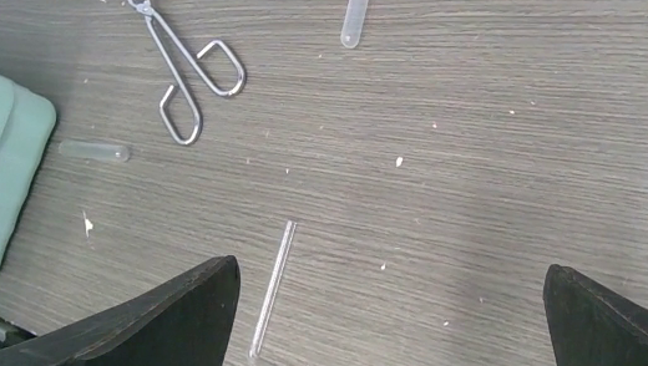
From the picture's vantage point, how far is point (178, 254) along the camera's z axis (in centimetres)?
40.0

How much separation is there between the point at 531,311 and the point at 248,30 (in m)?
0.275

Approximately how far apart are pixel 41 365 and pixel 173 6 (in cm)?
41.4

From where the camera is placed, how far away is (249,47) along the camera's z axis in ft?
1.307

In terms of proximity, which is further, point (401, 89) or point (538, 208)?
point (401, 89)

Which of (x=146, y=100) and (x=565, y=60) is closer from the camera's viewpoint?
(x=565, y=60)

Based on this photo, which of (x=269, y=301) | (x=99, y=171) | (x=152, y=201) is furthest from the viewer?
(x=99, y=171)

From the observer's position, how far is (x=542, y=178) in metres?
0.267

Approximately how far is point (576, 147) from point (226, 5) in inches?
10.95

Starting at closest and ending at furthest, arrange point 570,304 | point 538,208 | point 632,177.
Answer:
point 570,304, point 632,177, point 538,208

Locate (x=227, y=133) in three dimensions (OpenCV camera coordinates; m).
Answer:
(-0.066, -0.034, 0.395)

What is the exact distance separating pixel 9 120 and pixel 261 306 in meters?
0.273

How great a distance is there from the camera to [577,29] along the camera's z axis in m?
0.272

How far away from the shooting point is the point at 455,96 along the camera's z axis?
0.303 metres

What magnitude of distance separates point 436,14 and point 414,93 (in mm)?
50

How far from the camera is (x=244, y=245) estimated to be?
368 millimetres

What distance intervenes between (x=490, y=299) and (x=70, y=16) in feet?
1.497

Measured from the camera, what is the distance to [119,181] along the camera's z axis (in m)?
0.449

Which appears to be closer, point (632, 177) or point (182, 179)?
point (632, 177)

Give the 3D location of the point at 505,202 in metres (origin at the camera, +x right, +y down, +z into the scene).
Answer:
(0.096, 0.010, 0.276)

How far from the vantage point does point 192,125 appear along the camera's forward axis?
1.364ft

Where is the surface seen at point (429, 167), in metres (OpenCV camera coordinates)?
(0.061, -0.009, 0.304)

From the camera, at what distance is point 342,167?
0.337 metres
